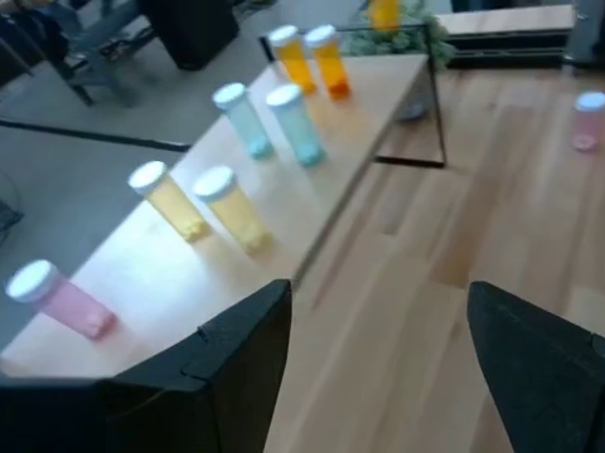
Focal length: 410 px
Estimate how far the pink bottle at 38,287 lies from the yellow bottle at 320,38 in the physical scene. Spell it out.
twenty-eight centimetres
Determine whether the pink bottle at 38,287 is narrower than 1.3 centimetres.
nope
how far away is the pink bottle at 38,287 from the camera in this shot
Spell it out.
twenty-four centimetres
